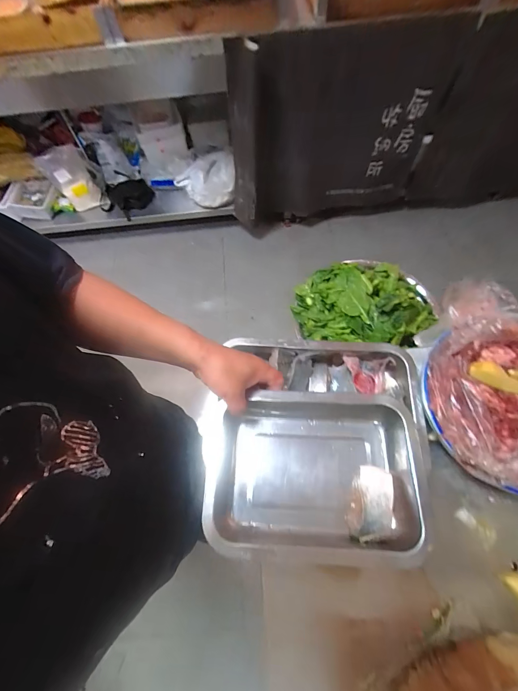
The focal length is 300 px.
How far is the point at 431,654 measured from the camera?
13.70 inches

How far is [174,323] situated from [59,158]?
1327 mm

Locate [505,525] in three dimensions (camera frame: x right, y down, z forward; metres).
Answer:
(0.330, 0.240, 0.407)

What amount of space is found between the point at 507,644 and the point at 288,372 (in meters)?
0.397

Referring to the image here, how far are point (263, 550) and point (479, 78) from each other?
141.1cm

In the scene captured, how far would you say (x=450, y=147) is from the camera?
3.974 feet

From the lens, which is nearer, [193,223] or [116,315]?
[116,315]

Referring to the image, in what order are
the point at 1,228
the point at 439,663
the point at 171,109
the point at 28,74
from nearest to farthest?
the point at 1,228
the point at 439,663
the point at 28,74
the point at 171,109

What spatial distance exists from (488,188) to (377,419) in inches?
59.41

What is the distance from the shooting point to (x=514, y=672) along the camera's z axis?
0.952ft

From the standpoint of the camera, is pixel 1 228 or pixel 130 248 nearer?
pixel 1 228

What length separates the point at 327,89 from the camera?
76.1 cm

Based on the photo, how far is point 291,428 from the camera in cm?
43.9

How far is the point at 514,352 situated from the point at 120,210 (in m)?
1.618

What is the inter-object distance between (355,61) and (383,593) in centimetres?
99.1

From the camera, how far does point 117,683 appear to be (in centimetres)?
93.9

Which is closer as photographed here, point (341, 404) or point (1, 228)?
point (1, 228)

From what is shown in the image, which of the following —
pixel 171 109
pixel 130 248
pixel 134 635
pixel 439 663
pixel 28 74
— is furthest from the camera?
pixel 130 248

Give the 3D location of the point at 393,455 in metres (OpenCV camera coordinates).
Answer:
(0.187, 0.152, 0.421)

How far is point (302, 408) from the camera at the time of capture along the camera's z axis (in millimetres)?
428

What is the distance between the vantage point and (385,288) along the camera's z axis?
77.7 centimetres

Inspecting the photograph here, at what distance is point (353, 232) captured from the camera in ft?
5.671

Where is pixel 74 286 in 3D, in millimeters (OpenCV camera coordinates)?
(-209, -66, 343)
